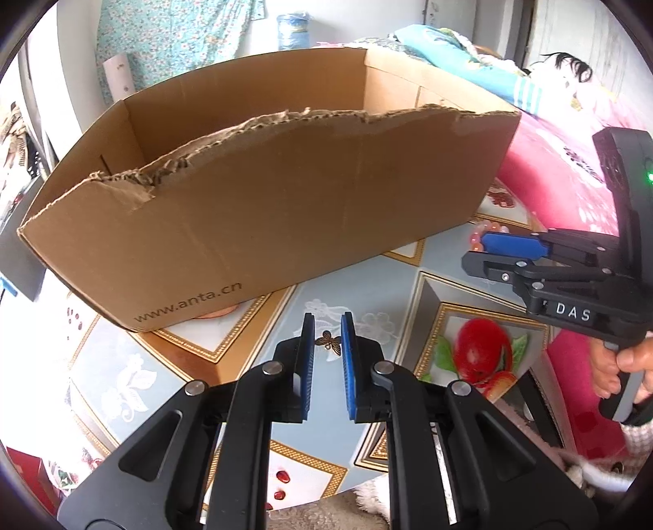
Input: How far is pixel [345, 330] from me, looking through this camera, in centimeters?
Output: 10.4 cm
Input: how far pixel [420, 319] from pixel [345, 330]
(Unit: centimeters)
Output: 6.8 cm
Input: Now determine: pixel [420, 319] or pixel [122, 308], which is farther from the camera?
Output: pixel [420, 319]
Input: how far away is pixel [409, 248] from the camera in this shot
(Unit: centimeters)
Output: 18.3 cm
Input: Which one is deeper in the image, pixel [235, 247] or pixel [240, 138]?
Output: pixel [235, 247]
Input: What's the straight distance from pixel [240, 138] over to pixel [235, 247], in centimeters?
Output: 5.5 cm
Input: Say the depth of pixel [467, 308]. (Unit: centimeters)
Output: 15.3 cm
